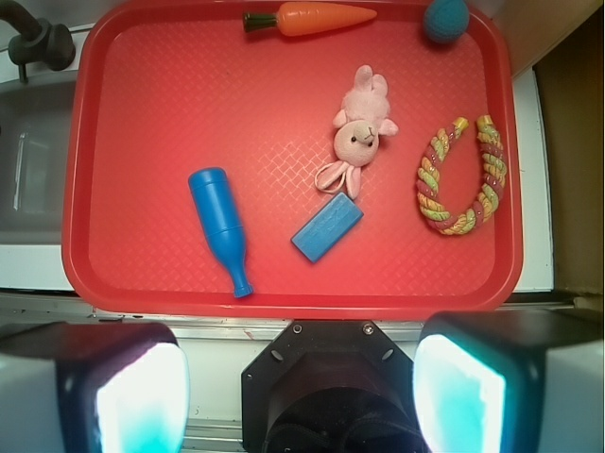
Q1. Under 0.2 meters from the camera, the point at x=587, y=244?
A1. No.

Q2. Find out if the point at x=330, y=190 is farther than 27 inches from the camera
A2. No.

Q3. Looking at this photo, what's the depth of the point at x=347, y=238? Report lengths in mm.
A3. 288 millimeters.

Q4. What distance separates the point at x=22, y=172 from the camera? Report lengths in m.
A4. 0.303 meters.

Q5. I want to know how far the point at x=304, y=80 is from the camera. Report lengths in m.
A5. 0.298 meters.

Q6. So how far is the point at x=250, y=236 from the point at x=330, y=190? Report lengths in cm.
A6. 8.5 centimeters.

